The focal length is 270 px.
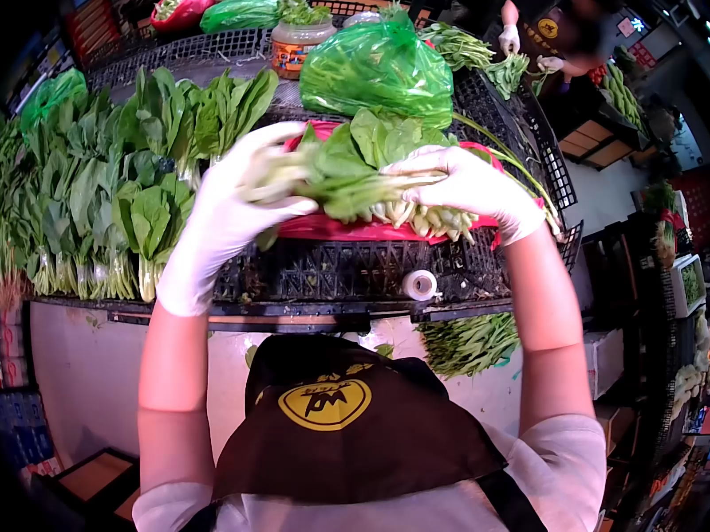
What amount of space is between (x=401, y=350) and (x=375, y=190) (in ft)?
3.828

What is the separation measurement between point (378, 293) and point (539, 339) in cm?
36.5

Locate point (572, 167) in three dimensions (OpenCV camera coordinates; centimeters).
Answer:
(212.2, -99.2, 193.2)

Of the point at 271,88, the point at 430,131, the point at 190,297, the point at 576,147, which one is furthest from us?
the point at 576,147

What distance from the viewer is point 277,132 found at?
0.637 feet

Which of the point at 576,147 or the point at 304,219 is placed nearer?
the point at 304,219

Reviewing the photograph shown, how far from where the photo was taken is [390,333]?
131.6 centimetres

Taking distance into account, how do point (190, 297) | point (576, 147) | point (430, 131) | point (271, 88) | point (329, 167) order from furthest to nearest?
point (576, 147) > point (430, 131) > point (271, 88) > point (329, 167) > point (190, 297)

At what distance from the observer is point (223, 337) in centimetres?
115.0

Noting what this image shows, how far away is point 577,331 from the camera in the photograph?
231mm

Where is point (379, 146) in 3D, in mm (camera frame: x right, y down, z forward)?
(45, -235, 500)

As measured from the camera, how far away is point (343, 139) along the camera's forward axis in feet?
1.773

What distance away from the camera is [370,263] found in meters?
0.548

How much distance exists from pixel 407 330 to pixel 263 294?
0.952 meters

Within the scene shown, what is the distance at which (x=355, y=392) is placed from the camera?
247 millimetres

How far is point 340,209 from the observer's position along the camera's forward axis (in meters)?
0.311

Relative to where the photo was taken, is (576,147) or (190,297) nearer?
(190,297)

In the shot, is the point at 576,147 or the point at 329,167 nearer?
the point at 329,167

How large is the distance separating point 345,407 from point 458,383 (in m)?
1.352

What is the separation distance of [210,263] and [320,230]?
293mm

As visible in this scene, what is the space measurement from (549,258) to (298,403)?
0.285m

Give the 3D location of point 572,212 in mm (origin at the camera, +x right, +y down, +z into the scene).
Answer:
(1747, -445, 1666)

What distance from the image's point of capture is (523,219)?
0.734 feet
